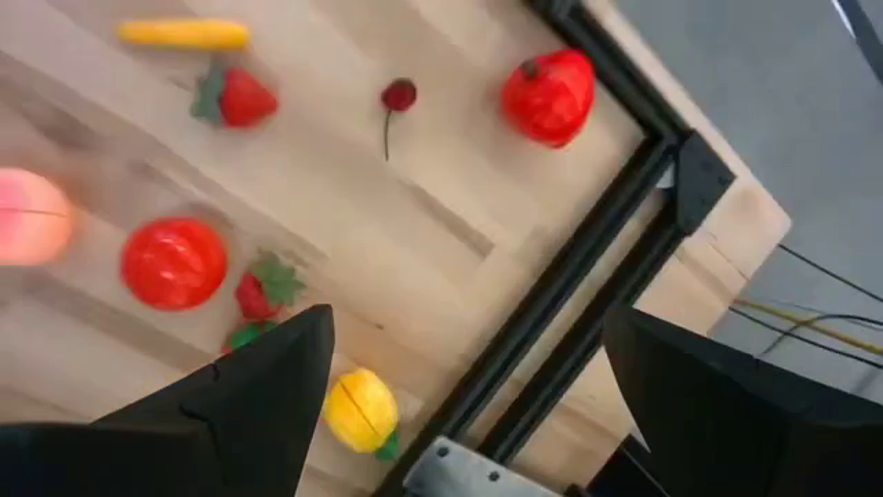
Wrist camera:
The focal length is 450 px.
Rotate the picture 90 degrees clockwise. Does the yellow lemon at 360,409 end up below or above the red tomato at 173,250?
Below
Approaching the yellow lemon at 360,409 to sweep it over to the black frame rail at 672,147: come at it from the left or right, in camera terms?
Left
Which side of the photo, top or bottom, should a crop start from so that the red tomato at 173,250 disappears before the yellow lemon at 360,409?
Top
If a gripper meant to grasp the rightmost of the red tomato at 173,250 or the black frame rail at 672,147 in the image slipped onto the other one, which did it end up grasping?
The red tomato
Looking from the bottom of the picture upward, is the yellow lemon at 360,409 seen later than the red tomato at 173,250?
No
